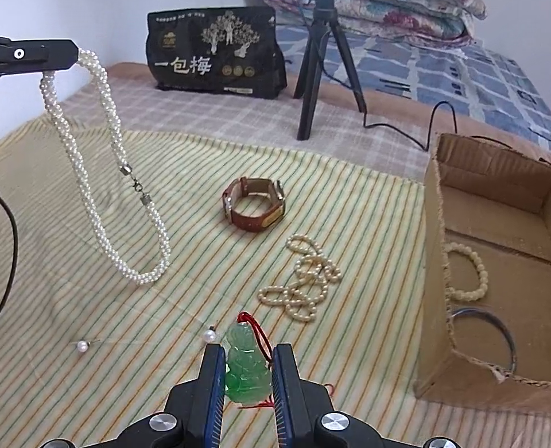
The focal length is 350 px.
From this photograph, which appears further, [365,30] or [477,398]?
[365,30]

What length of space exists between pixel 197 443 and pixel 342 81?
683 mm

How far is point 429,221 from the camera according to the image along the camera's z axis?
11.20 inches

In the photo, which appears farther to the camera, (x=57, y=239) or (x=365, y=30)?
(x=365, y=30)

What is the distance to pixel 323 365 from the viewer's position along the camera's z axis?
215 mm

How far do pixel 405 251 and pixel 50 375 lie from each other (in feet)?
0.984

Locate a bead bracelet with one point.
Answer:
(468,273)

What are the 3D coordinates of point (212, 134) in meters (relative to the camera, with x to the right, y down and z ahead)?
(-0.079, -0.115, 0.436)

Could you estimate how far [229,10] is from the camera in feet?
1.518

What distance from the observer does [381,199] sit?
1.115 feet

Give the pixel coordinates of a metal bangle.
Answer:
(485, 336)

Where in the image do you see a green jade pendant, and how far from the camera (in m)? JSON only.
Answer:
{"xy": [247, 367], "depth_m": 0.112}

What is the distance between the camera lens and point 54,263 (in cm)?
27.6

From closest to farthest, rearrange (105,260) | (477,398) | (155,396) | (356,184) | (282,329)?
(477,398) < (155,396) < (282,329) < (105,260) < (356,184)

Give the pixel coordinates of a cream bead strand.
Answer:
[305,281]

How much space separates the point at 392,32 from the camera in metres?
0.971

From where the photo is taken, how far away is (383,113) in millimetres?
497

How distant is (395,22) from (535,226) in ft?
2.969

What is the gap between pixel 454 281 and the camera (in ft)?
0.845

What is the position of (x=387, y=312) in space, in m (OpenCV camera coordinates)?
(0.083, 0.063, 0.244)

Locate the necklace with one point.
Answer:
(107, 181)

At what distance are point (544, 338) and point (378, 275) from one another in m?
0.154

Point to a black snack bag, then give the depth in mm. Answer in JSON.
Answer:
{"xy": [216, 51], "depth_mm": 508}
